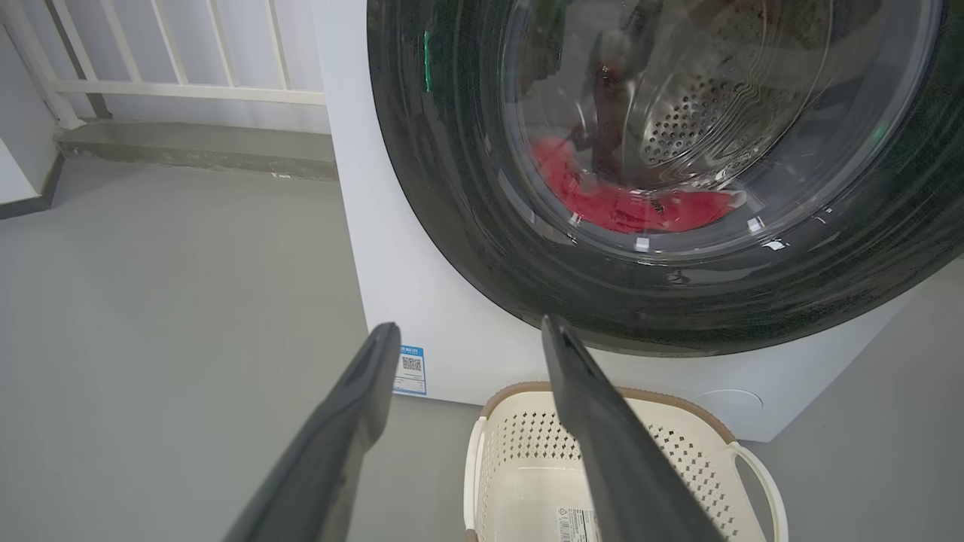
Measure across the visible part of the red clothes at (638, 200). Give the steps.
True size ≈ 16.8 cm
Edges: (542, 170), (708, 223)
Size in pixels = √((708 − 542)² + (223 − 170)²) = 174 px
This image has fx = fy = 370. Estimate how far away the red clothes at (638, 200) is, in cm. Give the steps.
Distance from the camera = focal length × true size / size in pixels = 370 × 16.8 / 174 = 35.7 cm
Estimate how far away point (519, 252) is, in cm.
33.0
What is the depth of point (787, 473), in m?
0.480
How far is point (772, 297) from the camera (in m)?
0.313
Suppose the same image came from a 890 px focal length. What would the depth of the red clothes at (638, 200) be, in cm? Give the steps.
Distance from the camera = focal length × true size / size in pixels = 890 × 16.8 / 174 = 85.9 cm
